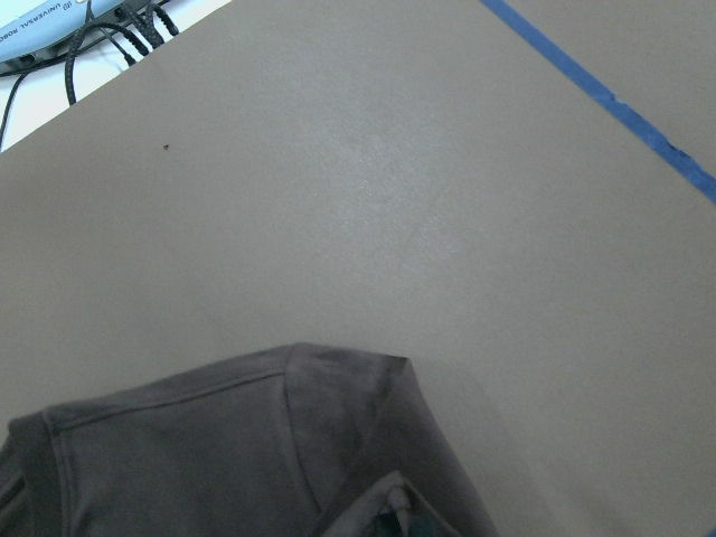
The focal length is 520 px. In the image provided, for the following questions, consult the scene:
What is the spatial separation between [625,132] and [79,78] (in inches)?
19.53

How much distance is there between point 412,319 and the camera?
255 millimetres

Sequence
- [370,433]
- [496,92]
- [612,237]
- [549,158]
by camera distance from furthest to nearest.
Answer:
[496,92] → [549,158] → [612,237] → [370,433]

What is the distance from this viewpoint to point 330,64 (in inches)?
12.88

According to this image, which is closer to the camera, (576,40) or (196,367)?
(196,367)

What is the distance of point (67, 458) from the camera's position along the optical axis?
262mm

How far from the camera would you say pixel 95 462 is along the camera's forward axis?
25.8 cm

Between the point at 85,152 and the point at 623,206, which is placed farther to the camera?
the point at 85,152

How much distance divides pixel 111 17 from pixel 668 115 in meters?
0.514

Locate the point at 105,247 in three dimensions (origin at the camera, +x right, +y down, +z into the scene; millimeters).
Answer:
(-151, -11, 307)

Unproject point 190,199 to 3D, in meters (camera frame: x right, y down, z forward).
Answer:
(-0.101, -0.040, 0.309)

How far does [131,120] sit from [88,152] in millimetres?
35

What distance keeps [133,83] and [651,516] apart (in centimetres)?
38.4

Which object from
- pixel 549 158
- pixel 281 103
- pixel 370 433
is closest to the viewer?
pixel 370 433

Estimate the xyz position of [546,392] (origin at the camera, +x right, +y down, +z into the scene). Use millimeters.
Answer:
(84, 56, 231)

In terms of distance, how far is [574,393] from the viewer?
0.229 meters

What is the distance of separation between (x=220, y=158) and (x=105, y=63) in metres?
0.289

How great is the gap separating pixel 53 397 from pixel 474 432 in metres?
0.221

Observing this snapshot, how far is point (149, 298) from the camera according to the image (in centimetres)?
28.9

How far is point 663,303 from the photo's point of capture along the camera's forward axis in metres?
0.236

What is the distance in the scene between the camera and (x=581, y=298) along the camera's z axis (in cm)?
24.4

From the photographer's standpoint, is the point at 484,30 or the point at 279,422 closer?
the point at 279,422

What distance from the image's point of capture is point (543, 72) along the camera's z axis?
0.966 feet
